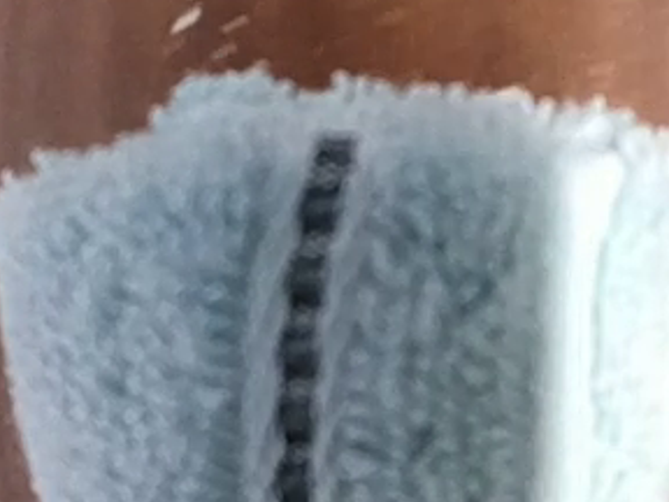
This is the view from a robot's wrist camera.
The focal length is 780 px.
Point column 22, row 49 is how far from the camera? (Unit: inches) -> About 5.0 inches from the camera.
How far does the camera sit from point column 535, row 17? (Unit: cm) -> About 9.6 centimeters from the camera.
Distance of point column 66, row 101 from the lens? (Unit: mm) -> I'd estimate 122 millimeters.
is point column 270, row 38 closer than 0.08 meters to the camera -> No
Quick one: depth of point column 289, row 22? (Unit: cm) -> It's 10.8 centimeters away.
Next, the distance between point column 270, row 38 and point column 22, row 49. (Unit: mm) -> I get 48 millimeters.
